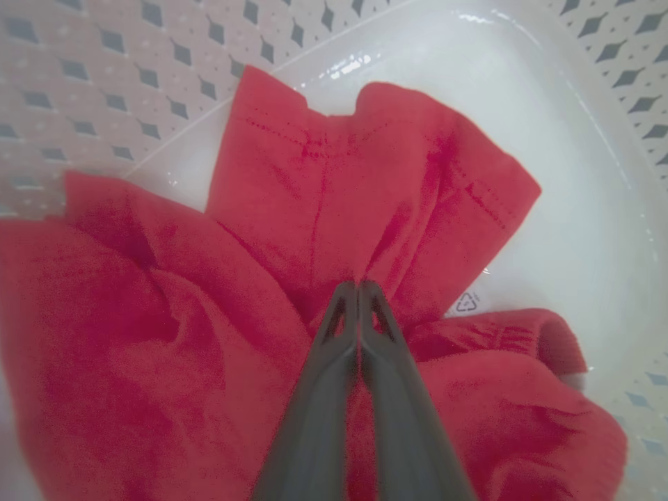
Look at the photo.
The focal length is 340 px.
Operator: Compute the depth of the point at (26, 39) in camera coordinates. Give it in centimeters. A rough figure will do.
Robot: Roughly 9 cm.
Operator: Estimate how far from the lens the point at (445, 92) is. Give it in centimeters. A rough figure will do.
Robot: Its depth is about 16 cm.
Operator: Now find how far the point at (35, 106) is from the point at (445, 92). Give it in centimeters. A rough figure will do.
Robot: About 15 cm, straight-line.
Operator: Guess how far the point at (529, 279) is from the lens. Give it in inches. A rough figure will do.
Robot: Close to 6 in.
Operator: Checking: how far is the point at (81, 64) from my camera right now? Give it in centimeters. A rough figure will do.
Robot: About 10 cm.
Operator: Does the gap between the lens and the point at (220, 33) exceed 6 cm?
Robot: Yep.
